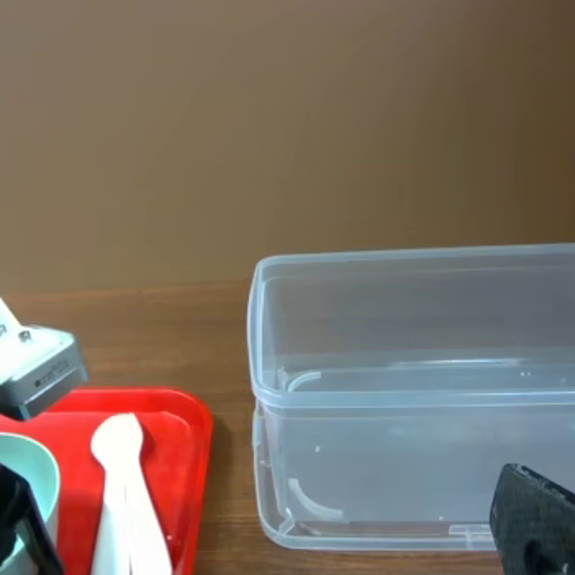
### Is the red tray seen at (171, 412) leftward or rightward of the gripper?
Left

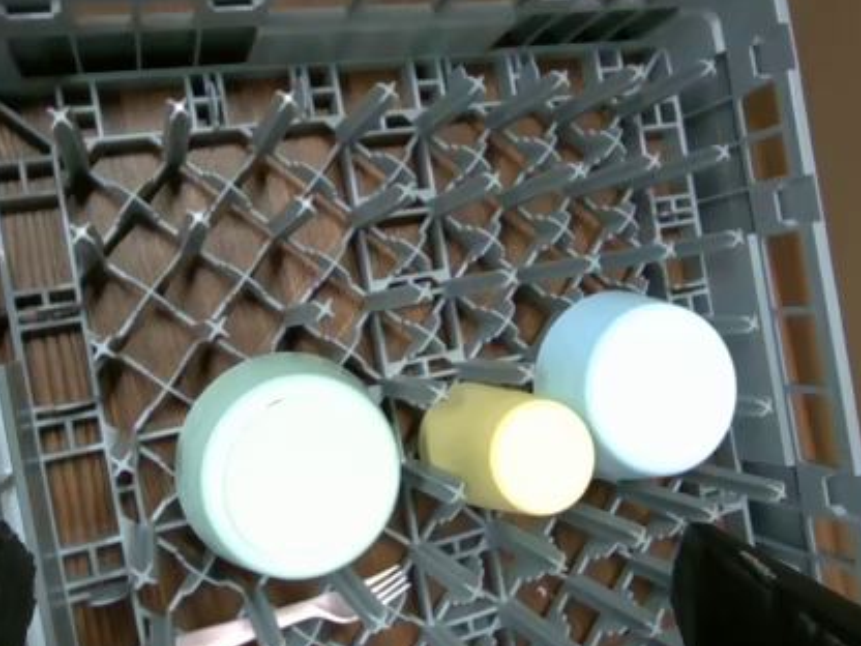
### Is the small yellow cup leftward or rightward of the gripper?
Right

